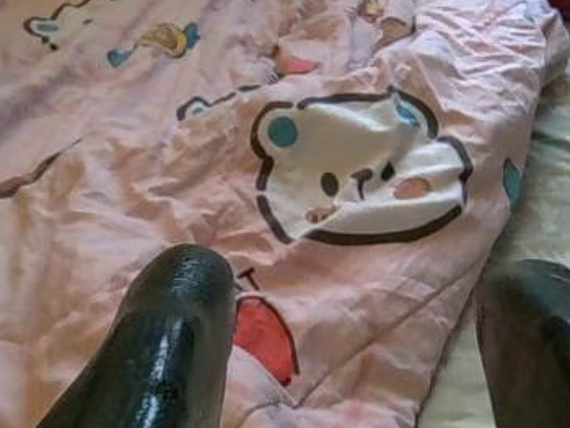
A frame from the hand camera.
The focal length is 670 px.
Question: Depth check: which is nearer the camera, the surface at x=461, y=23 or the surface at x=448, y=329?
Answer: surface at x=448, y=329

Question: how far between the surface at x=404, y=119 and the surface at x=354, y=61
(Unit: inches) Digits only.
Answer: 10.5

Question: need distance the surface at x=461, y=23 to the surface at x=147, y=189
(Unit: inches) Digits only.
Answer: 17.2

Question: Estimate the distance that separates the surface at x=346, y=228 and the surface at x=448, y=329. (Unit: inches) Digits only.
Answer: 4.4

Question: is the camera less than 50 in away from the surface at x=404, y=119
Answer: yes

